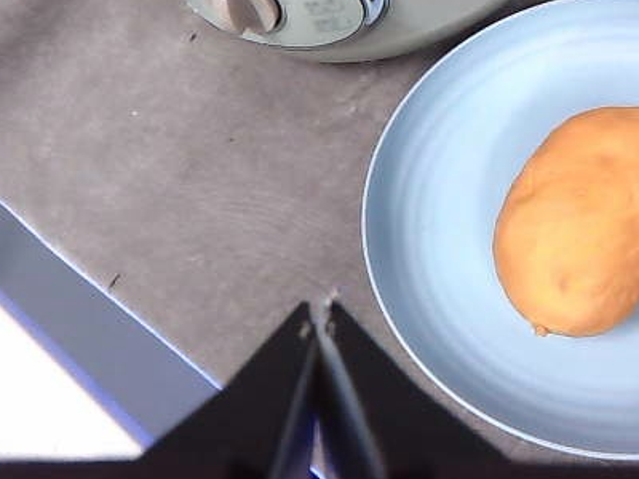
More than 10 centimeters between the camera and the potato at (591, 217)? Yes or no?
yes
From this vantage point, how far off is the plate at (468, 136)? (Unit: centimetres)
34.6 centimeters
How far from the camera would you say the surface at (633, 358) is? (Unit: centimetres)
28.9 centimeters
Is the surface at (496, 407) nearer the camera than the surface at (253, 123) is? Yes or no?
yes
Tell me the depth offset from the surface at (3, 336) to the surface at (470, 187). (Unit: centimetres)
-9.0 centimeters
